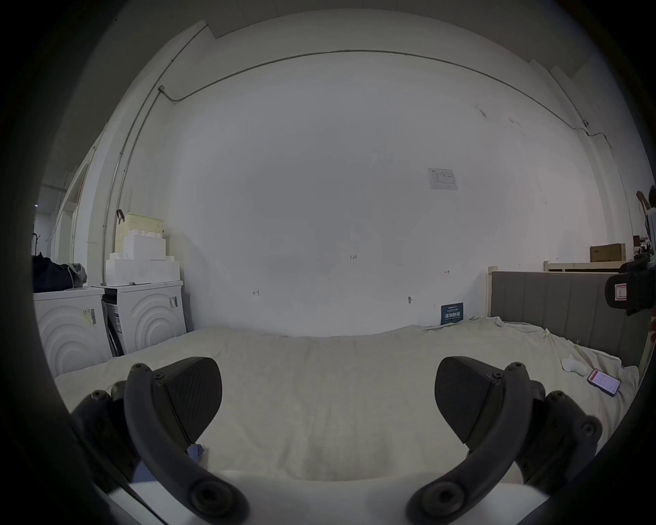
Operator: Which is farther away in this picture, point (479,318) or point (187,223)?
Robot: point (187,223)
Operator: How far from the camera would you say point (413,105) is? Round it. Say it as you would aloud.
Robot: one hundred thirteen centimetres
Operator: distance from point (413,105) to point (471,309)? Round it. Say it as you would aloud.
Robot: one hundred sixty-two centimetres
